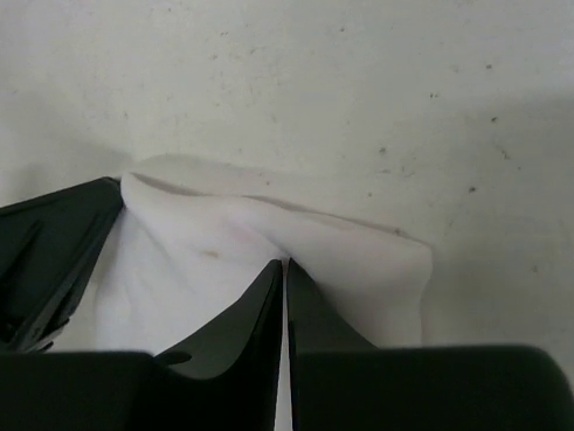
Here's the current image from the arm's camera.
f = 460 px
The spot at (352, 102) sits 0.131 m from the camera.
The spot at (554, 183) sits 0.100 m from the camera.
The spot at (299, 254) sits 0.149 m from the camera.
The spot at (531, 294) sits 0.109 m from the camera.
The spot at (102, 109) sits 0.229 m from the camera.
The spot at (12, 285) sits 0.202 m from the camera.
